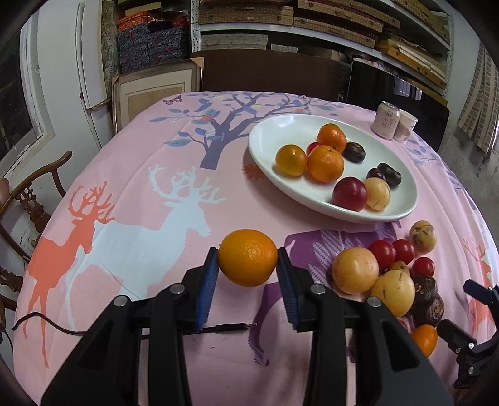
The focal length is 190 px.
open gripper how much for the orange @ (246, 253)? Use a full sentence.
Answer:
Width-wise, the orange @ (246, 253) comes in at 1.3 in.
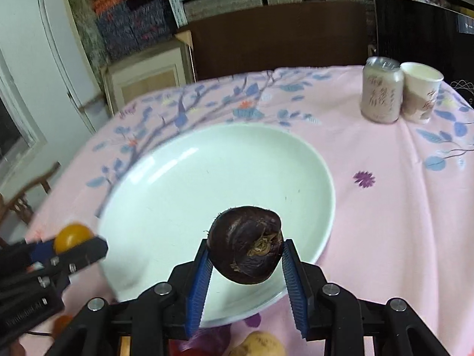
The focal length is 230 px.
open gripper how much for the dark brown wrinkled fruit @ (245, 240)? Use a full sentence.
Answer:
Width-wise, the dark brown wrinkled fruit @ (245, 240) comes in at 1.4 in.
